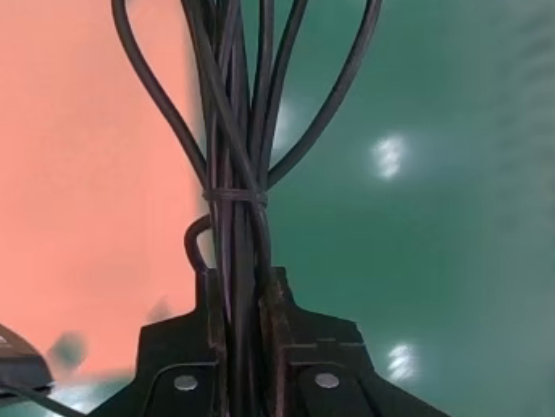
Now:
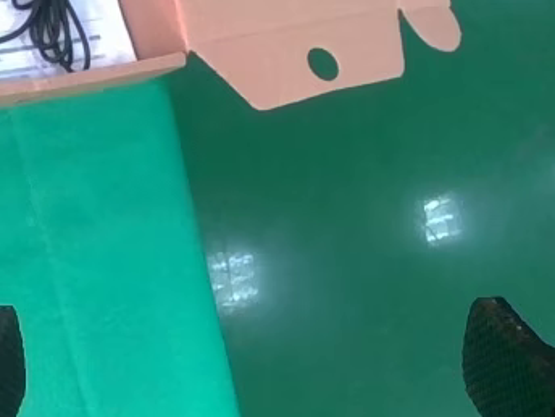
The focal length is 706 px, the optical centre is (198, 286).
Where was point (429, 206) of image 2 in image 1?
out of view
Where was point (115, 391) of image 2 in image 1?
out of view
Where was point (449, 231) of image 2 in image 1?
out of view
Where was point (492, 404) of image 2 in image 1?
on the gripper
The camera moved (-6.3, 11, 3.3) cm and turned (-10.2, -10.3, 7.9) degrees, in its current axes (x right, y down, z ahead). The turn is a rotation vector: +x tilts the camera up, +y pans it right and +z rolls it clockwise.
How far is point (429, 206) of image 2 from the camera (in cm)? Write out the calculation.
Same point in image 1: out of view, so can't triangulate
Estimated depth: about 57.7 cm
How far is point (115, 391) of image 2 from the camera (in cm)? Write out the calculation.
Same point in image 1: out of view, so can't triangulate
Estimated depth: about 43.0 cm
